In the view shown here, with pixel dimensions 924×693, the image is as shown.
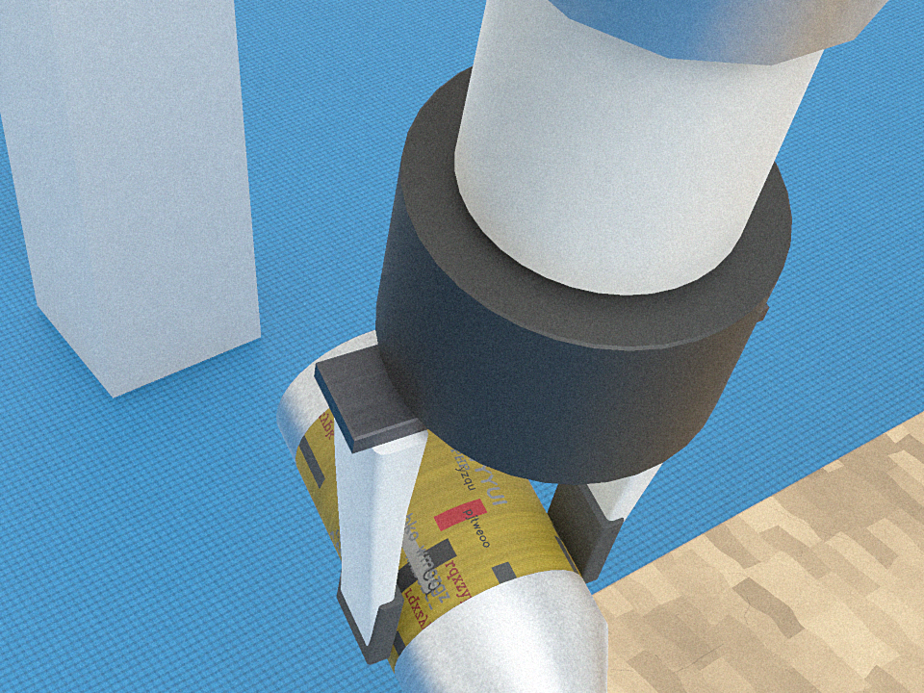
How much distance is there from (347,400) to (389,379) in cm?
1.0

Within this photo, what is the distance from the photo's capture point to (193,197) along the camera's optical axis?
1.927m

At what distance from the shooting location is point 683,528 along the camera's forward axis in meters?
1.873

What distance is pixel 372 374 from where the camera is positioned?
33.9 cm

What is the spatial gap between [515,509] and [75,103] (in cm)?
142.6

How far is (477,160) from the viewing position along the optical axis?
29.1cm

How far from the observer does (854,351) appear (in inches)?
83.56

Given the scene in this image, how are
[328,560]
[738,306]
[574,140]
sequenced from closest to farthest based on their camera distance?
[574,140] < [738,306] < [328,560]

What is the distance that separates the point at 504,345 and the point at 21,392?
5.989 ft

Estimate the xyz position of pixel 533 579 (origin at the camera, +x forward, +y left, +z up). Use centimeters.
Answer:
(42.2, -1.9, -6.0)

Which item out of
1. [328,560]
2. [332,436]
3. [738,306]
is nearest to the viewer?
[738,306]

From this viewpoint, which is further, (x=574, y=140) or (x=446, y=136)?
(x=446, y=136)

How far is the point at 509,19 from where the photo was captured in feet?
0.864

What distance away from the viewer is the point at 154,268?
6.397 ft

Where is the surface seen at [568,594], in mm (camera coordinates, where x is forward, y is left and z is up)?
(424, -28, -65)

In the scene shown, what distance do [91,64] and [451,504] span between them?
1.415 m

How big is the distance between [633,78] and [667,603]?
0.527 m

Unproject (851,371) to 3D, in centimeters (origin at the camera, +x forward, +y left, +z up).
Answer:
(209.3, -50.0, -3.2)

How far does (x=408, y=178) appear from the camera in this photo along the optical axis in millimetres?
307

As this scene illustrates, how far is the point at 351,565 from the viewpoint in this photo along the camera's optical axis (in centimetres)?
40.7

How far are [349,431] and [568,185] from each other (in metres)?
0.082

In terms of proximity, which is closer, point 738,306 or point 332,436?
point 738,306

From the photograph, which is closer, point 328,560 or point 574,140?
point 574,140
